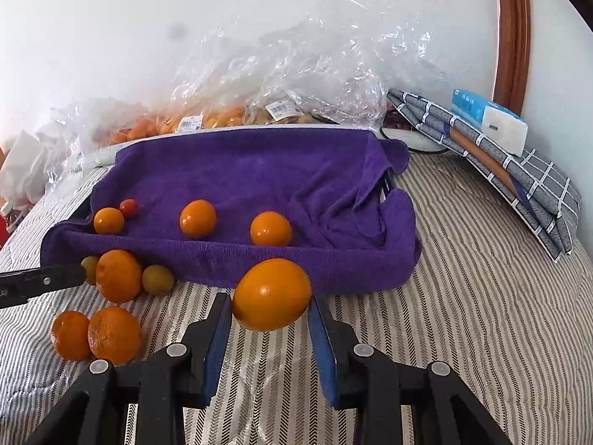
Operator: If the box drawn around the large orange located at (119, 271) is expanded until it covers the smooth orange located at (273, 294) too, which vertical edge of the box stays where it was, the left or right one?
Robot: Left
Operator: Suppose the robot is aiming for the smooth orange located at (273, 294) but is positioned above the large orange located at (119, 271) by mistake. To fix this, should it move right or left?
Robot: Right
